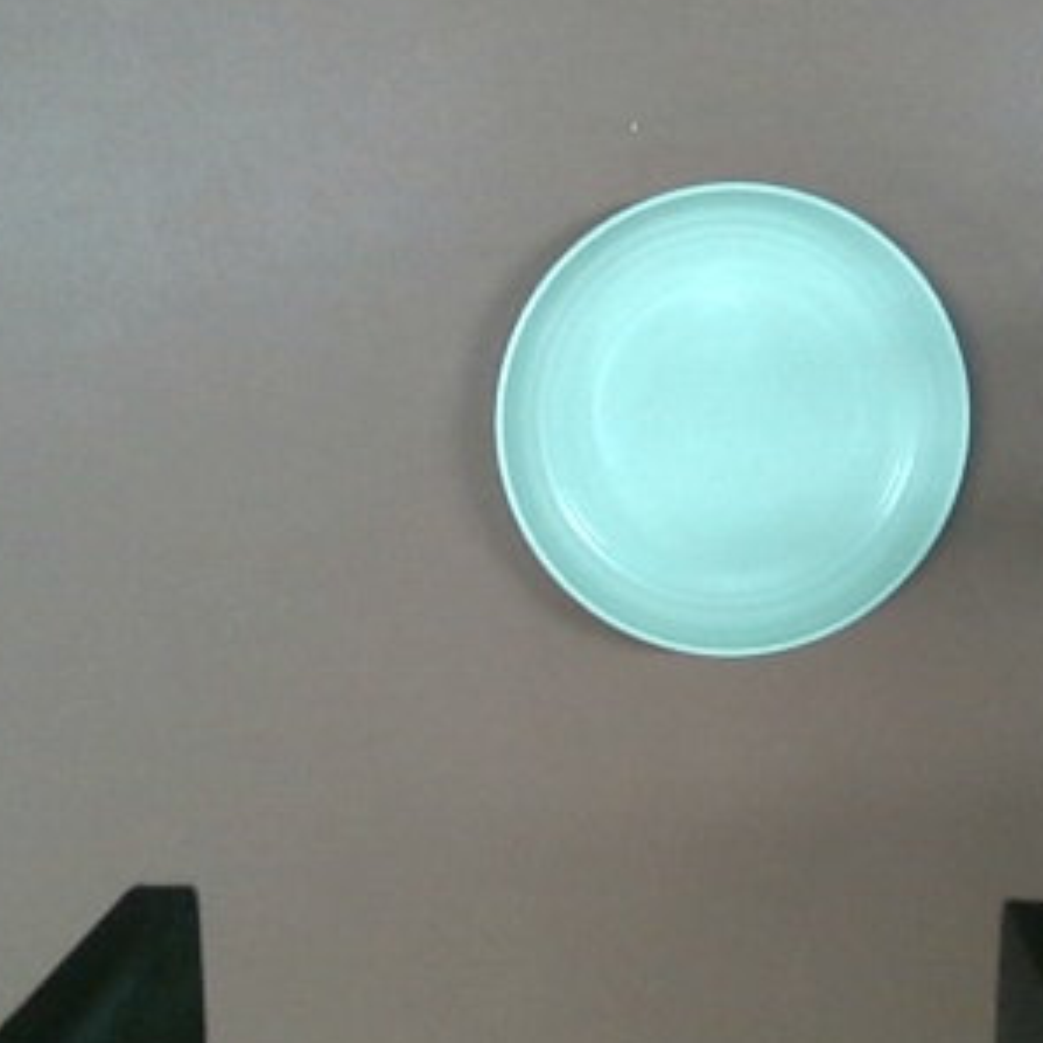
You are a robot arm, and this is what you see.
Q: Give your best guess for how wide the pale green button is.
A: 0.188 metres
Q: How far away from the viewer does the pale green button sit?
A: 0.557 metres
